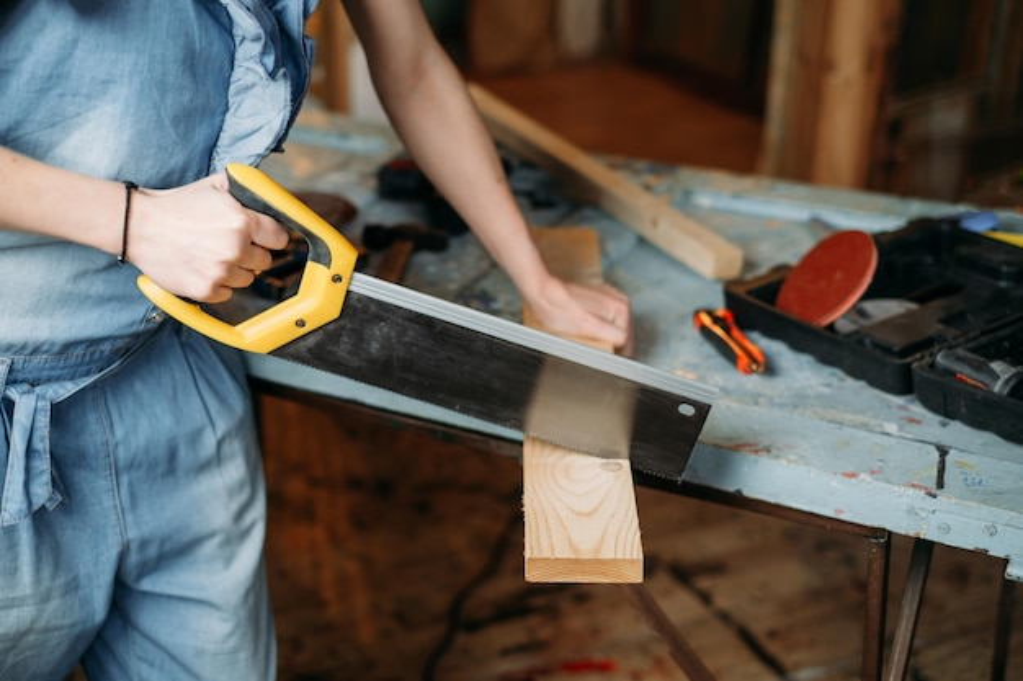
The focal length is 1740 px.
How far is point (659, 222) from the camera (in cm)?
190.1
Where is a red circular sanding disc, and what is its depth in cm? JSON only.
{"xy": [829, 278], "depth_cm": 168.5}
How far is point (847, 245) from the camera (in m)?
1.70
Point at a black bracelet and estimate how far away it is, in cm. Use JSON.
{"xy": [126, 219], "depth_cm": 131.5}
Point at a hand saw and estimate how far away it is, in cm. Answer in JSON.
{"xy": [453, 351], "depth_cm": 142.8}
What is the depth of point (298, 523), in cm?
252.5
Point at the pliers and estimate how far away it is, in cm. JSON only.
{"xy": [729, 340], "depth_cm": 167.2}
